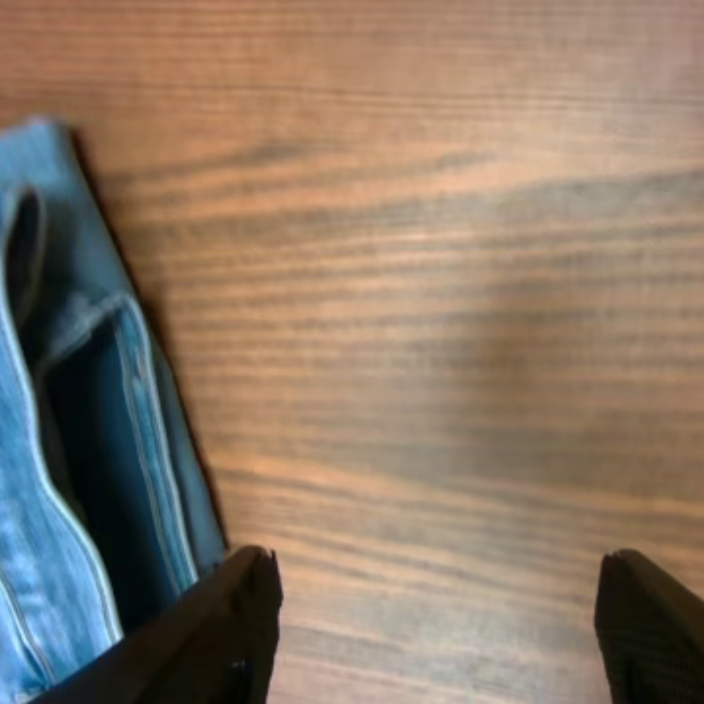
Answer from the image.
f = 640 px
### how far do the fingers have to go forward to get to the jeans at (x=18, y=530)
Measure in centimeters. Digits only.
11.1

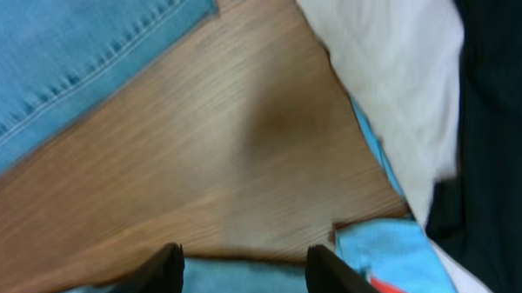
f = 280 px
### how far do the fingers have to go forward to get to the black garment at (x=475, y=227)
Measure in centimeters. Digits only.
11.0

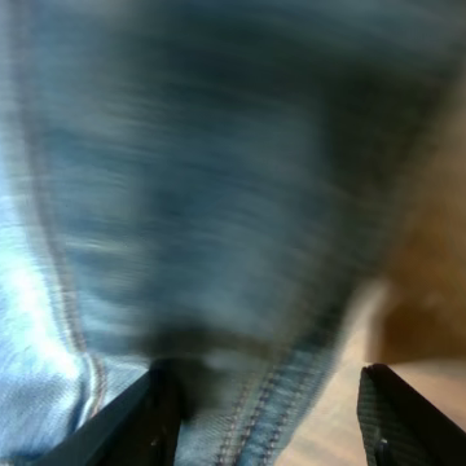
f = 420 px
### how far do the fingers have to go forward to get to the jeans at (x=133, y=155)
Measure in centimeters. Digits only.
2.8

